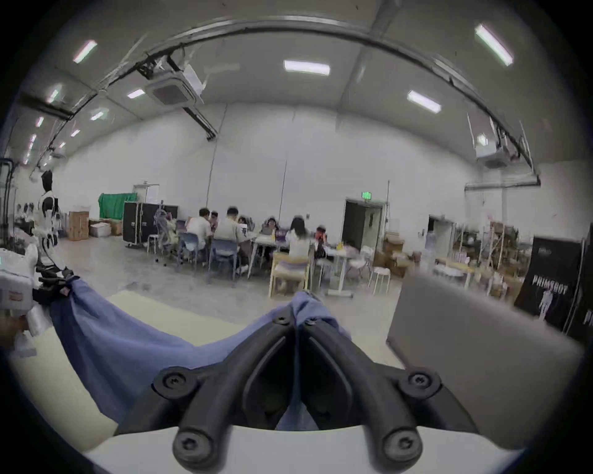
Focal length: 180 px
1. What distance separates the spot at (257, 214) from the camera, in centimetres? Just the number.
564.7
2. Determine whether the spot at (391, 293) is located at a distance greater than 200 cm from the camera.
yes
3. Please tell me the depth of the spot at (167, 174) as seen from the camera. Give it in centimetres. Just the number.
538.9
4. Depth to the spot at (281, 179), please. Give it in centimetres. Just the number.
556.0
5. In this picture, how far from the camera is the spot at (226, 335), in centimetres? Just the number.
86.1
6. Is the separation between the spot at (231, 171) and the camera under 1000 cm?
yes
